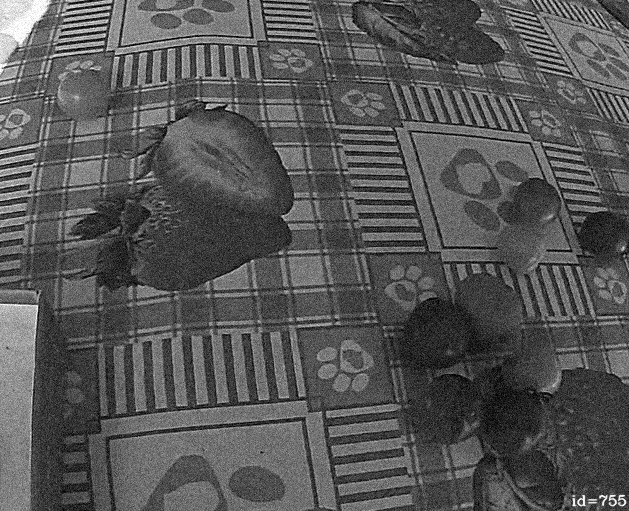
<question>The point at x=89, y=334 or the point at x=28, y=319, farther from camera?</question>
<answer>The point at x=89, y=334</answer>
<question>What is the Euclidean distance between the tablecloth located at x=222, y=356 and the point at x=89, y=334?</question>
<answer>~4.6 cm</answer>
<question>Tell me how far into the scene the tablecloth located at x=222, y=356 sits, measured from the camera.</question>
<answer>~17.6 cm</answer>
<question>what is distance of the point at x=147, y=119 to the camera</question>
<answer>~22.2 cm</answer>
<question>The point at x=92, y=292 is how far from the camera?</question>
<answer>~18.2 cm</answer>
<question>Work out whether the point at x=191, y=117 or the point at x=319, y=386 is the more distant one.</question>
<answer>The point at x=191, y=117</answer>
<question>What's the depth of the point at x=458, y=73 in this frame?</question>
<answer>~27.1 cm</answer>
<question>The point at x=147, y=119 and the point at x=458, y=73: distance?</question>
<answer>~15.3 cm</answer>
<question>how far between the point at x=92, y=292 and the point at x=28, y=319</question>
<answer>~3.5 cm</answer>
